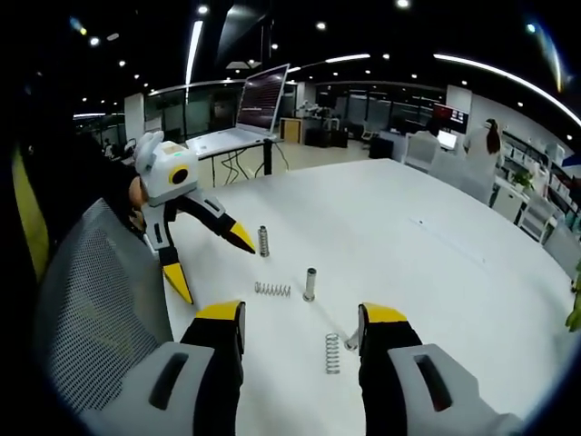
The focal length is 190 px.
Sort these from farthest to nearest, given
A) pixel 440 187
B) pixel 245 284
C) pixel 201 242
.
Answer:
pixel 440 187, pixel 201 242, pixel 245 284

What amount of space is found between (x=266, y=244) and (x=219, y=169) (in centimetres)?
321.3

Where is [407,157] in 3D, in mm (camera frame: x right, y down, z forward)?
(1387, -815, 2064)

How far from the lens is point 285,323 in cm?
22.7

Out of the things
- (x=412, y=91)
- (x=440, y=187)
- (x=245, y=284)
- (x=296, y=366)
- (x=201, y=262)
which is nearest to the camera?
(x=296, y=366)

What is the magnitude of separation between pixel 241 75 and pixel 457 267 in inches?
247.54

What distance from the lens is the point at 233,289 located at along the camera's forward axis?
27.0cm

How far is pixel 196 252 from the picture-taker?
33.2 centimetres

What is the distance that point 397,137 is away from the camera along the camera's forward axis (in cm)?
373.6

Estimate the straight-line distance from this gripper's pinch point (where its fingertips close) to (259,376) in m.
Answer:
0.13

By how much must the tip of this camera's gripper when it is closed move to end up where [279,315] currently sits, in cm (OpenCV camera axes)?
(-2.9, 6.5, 11.2)

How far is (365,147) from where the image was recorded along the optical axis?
4790 millimetres

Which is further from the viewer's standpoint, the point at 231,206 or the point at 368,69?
the point at 368,69

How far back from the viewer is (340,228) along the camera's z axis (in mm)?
418

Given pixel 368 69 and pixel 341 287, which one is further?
pixel 368 69

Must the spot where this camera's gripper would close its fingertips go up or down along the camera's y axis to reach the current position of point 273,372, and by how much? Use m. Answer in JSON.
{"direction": "down", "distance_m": 0.110}

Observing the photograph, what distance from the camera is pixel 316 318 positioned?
23.6 centimetres

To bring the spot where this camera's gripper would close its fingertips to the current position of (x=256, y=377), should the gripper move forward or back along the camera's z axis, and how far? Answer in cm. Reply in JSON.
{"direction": "forward", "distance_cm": 3.6}

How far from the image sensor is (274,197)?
533 millimetres

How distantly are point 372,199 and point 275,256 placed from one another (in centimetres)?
37.1

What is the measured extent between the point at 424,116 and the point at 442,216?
5.16m

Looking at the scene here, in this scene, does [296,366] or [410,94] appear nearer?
[296,366]

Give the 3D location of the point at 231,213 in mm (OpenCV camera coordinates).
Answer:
(-166, -22, 459)

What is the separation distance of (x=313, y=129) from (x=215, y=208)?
4930mm

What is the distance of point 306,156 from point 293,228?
12.280 feet

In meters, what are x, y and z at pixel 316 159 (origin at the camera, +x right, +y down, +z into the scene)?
(0.375, -1.264, 3.746)

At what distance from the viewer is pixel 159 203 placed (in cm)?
19.5
